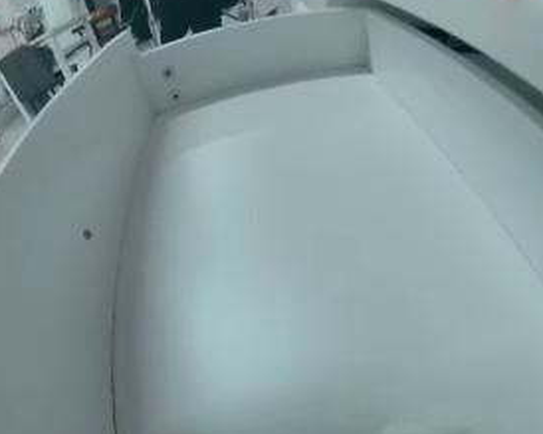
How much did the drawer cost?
Can't tell from the photo.
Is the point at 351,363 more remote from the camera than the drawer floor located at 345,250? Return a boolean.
False
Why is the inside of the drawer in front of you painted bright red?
It isn't red; the inside of the drawer is a pale whitish grey.
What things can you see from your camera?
I can see a pale, open drawer with small round holes or fittings in its sides, and a dark chair and other dark items in the background.
